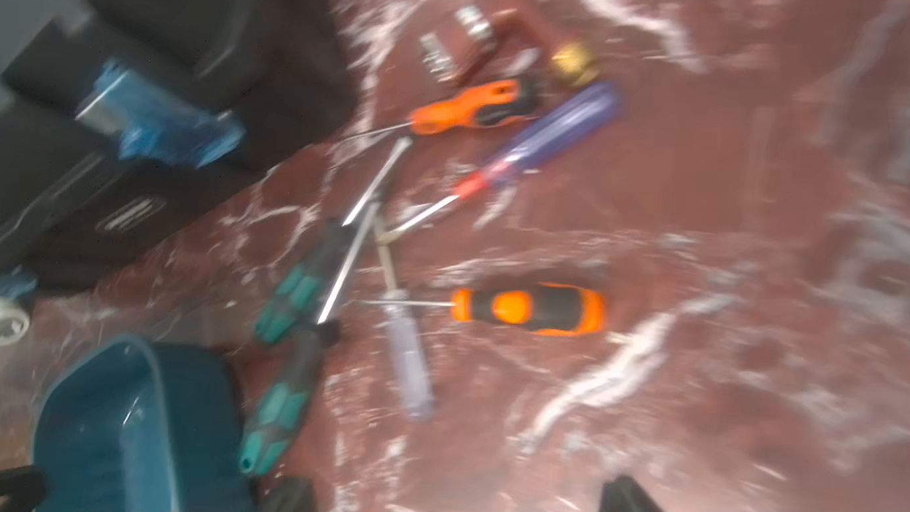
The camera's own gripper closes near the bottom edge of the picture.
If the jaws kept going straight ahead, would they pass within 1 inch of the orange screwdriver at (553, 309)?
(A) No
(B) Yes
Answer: A
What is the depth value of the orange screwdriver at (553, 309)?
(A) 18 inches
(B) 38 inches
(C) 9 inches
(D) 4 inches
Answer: C
